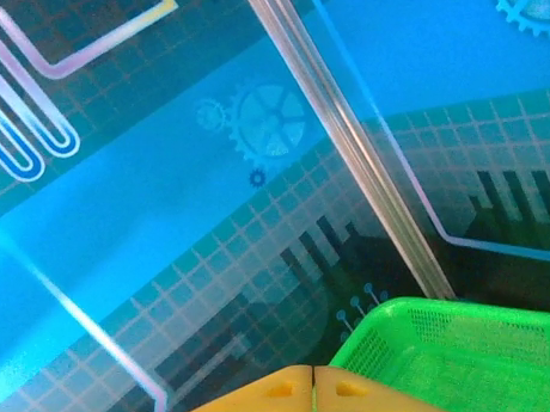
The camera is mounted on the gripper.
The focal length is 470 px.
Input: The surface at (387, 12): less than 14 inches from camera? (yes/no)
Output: No
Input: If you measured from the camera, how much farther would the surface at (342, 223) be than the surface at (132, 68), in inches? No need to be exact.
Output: 6
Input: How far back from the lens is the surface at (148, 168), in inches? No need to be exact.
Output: 27
